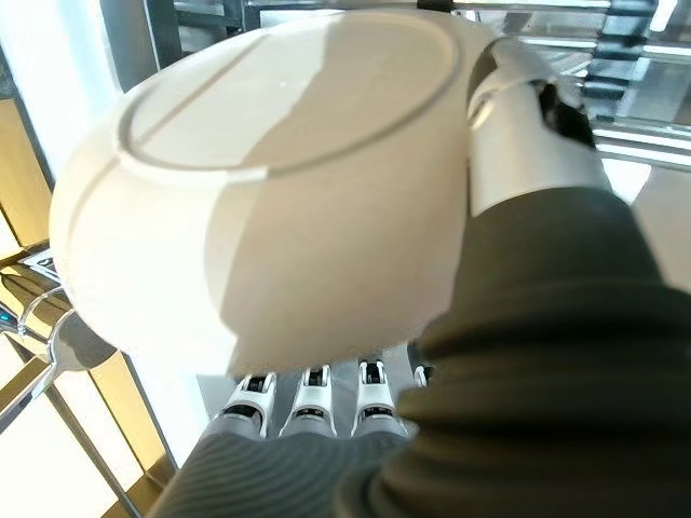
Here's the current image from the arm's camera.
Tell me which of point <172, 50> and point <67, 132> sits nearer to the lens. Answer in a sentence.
Weighing point <172, 50> against point <67, 132> for camera distance, the nearer is point <172, 50>.
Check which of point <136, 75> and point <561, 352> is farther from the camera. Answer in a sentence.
Between point <136, 75> and point <561, 352>, the more distant from the lens is point <136, 75>.
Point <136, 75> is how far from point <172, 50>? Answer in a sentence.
The Euclidean distance from point <172, 50> to point <136, 75> measures 1.0 inches.
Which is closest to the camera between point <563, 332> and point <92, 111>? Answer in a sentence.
Of point <563, 332> and point <92, 111>, the camera is closer to point <563, 332>.
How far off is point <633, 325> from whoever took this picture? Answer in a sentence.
By my estimate, point <633, 325> is 1.9 inches from the camera.
